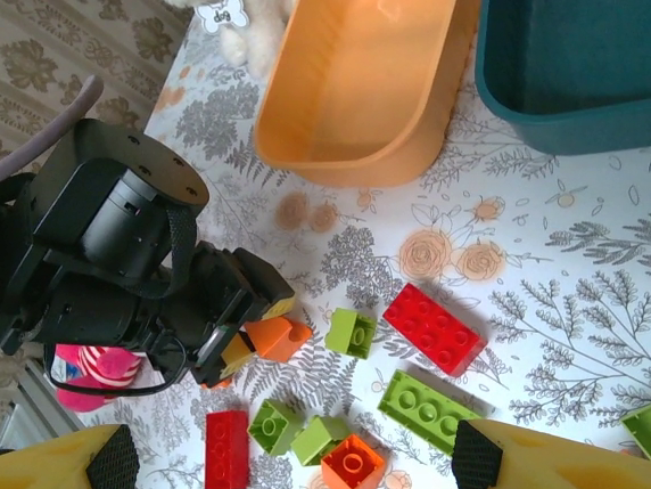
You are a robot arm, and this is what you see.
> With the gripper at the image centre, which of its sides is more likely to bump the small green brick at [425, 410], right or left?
right
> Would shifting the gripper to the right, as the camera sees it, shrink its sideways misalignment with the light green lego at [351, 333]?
yes
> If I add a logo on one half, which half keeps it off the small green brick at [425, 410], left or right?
left
